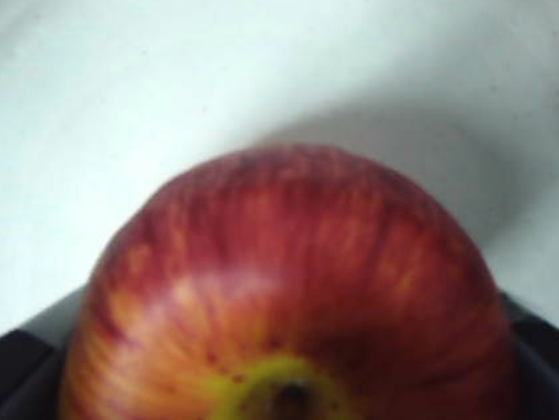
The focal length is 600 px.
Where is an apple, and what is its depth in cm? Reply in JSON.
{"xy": [289, 296], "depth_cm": 7.2}
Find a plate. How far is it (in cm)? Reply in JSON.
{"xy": [186, 43], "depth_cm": 13.2}
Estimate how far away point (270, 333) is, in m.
0.072
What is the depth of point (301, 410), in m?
0.072
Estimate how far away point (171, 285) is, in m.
0.073
